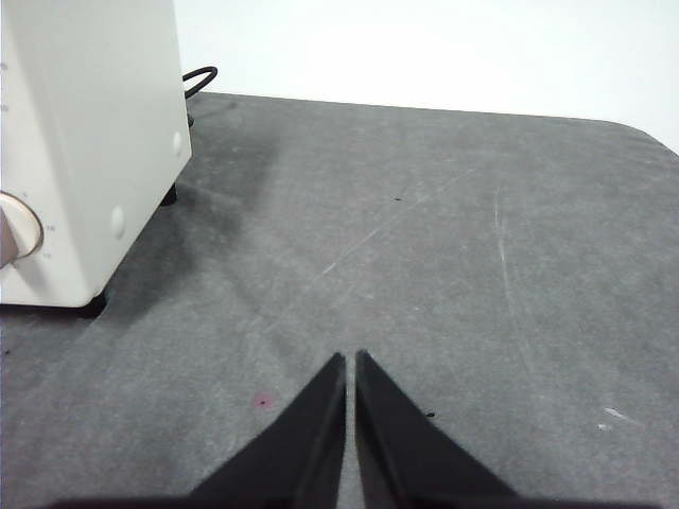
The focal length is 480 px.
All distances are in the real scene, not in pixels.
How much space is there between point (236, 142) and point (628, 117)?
534 millimetres

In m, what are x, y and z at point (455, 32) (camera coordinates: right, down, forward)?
(0.138, -0.284, 0.617)

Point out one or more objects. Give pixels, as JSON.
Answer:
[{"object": "black cable", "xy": [198, 80]}]

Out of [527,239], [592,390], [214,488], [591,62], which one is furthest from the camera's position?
[591,62]

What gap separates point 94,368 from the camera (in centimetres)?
25.7

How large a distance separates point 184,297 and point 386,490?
0.256 m

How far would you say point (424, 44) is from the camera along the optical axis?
62.6cm

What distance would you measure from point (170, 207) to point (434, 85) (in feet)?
1.359

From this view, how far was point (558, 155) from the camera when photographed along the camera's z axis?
0.569 metres

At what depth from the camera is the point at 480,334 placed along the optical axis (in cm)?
30.2

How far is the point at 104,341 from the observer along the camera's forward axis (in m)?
0.273

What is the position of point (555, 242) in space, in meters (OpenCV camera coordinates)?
(0.173, -0.009, 0.401)

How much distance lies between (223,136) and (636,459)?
476 millimetres

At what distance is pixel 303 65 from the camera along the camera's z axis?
647 mm

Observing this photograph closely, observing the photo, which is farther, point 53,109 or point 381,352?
point 381,352

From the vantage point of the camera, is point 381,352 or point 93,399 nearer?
point 93,399

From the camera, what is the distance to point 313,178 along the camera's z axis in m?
0.469

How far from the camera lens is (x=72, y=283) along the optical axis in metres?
0.247
